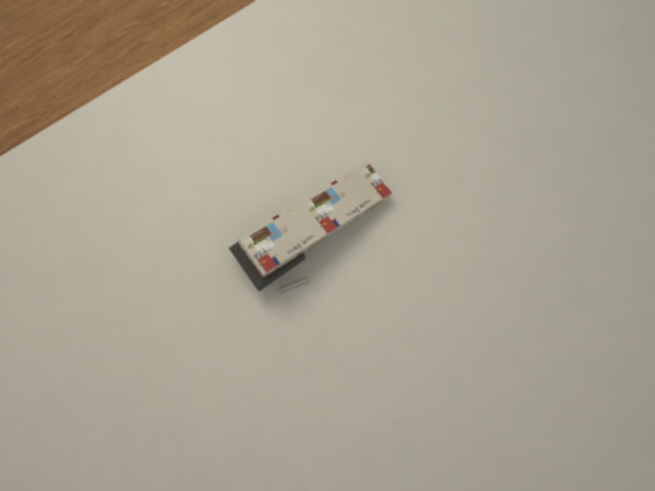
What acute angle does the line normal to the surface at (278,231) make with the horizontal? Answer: Roughly 78°.
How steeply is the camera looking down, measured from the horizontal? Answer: Roughly 77°.
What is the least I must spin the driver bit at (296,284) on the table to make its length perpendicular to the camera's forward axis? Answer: Roughly 22°.
